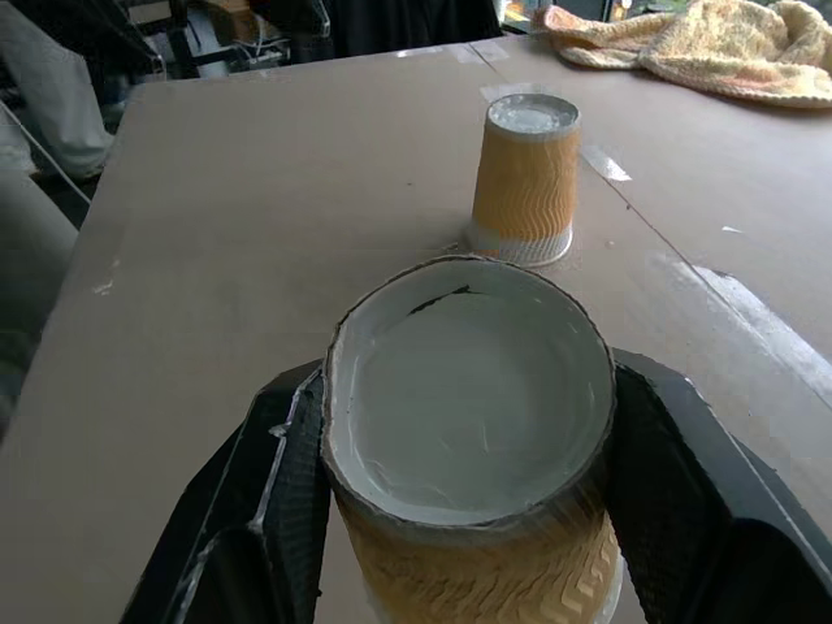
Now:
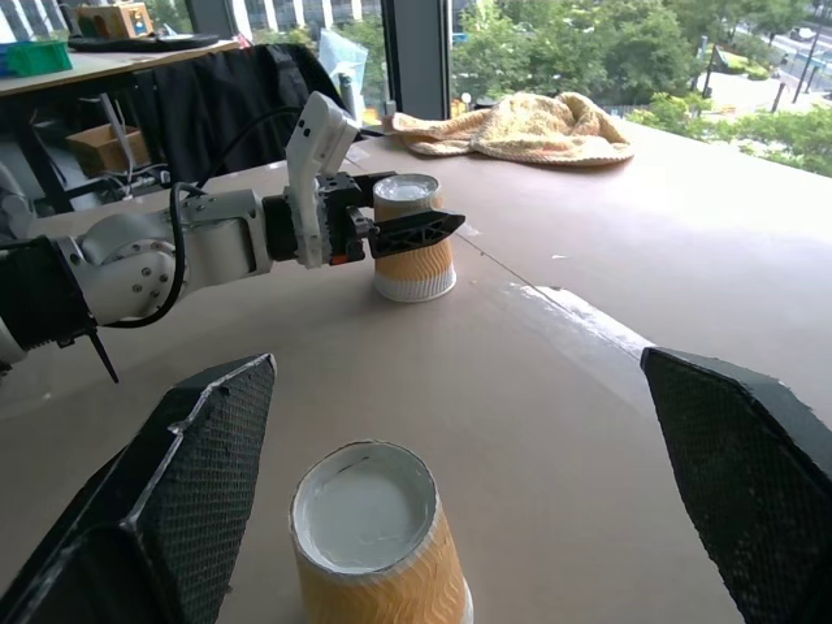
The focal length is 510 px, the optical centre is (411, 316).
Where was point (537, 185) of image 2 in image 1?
[718, 125]
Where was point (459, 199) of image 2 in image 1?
[610, 129]
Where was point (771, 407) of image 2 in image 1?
on the gripper
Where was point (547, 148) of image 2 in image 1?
[742, 76]
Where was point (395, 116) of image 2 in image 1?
[550, 9]
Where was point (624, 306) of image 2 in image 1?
[818, 320]
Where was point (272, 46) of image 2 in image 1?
out of view
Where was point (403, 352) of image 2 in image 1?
hidden
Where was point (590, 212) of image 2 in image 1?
[788, 174]
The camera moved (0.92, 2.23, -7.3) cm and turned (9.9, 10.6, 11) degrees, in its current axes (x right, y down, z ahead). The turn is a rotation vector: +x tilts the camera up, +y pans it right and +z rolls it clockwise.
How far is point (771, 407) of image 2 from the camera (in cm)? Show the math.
Match in image 1: it moves with the camera, so can't triangulate
Depth ≈ 6.9 cm
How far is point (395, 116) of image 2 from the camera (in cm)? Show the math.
Match in image 1: (550, 9)
Lens distortion: small
Without the rotation = (550, 9) rotated by (-9.9, -10.6, -11) degrees = (399, 114)
Parallax in x = 399 − 395 = 4 px, too small to triangulate
Depth ≈ 75.6 cm
